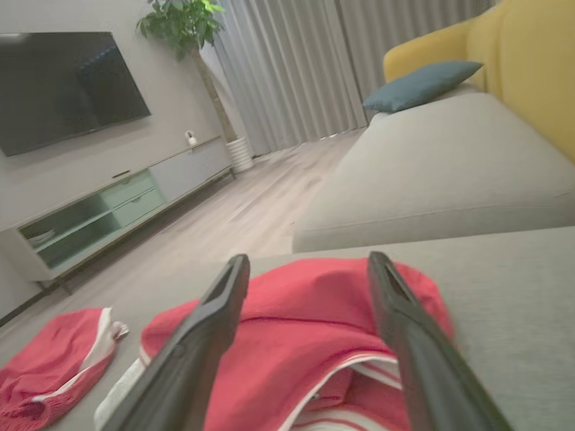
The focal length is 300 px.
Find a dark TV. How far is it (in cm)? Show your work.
Position in the image: (47, 84)
Opposite edges: (27, 33), (59, 141)
Size in the image = √((59 − 27)² + (141 − 33)²) = 113 px
Real size ≈ 75.1 cm
Depth = focal length × real size / size in the image = 300 × 75.1 / 113 = 199.4 cm
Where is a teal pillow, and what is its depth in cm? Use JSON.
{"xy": [414, 88], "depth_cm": 143.1}
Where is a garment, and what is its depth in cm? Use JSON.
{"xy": [33, 389], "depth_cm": 33.2}
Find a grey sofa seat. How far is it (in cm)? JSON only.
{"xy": [451, 172], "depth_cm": 57.1}
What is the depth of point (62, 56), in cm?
207.9
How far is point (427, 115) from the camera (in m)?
1.100
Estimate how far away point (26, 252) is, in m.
1.648
